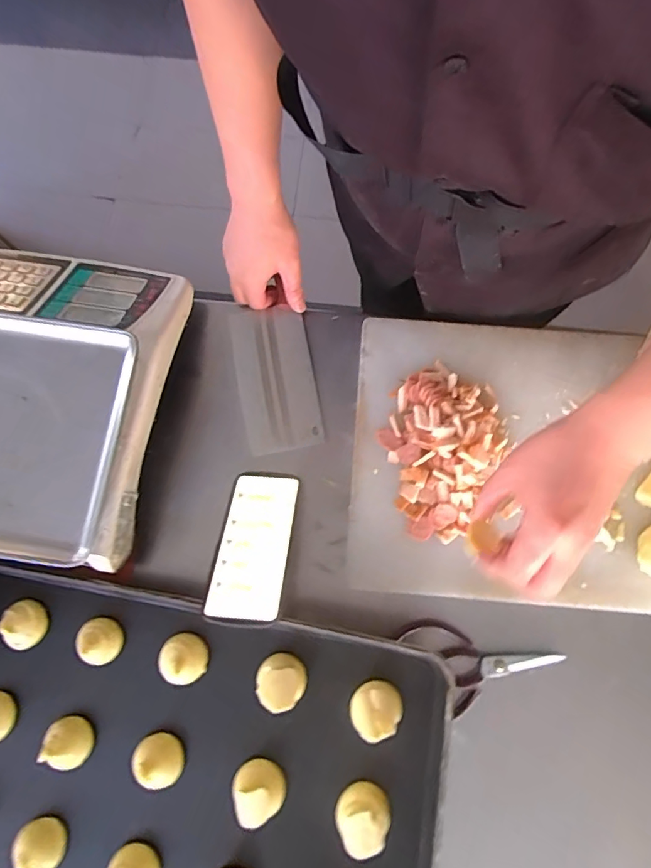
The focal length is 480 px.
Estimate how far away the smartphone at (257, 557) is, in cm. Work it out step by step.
Edges: (263, 475), (239, 622)
Actual size across the view ≈ 16.2 cm
Size in the image = √((263 − 239)² + (622 − 475)²) = 149 px
Distance = focal length × actual size ÷ size in the image = 480 × 16.2 ÷ 149 = 52.2 cm
